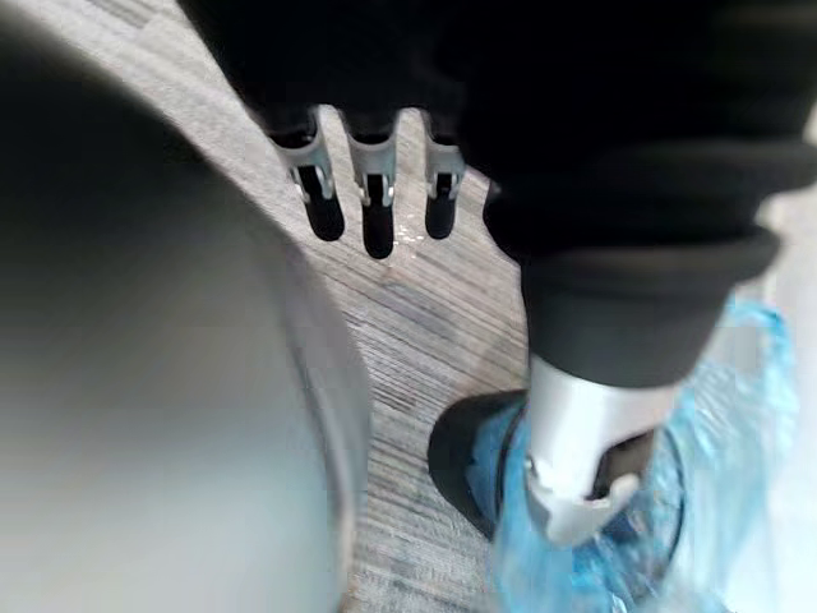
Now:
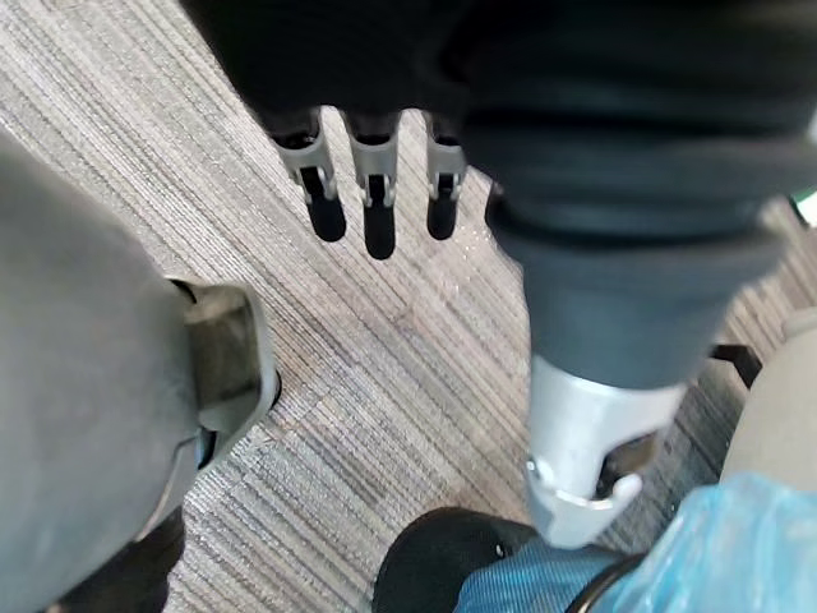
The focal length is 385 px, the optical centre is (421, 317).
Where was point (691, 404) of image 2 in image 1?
hidden
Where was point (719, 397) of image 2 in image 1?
hidden
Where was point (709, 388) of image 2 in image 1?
hidden
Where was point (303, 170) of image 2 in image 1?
on the gripper
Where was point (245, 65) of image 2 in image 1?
on the gripper
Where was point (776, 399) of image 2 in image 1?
hidden
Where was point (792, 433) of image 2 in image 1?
hidden
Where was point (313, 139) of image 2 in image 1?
on the gripper
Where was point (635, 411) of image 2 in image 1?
on the gripper
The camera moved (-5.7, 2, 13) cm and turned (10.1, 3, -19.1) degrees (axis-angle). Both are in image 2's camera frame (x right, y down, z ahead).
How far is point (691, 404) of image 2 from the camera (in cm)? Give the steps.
Match in image 1: hidden, so can't triangulate
Depth ≈ 65.3 cm
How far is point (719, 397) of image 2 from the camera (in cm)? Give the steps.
Match in image 1: hidden, so can't triangulate
Depth ≈ 69.4 cm
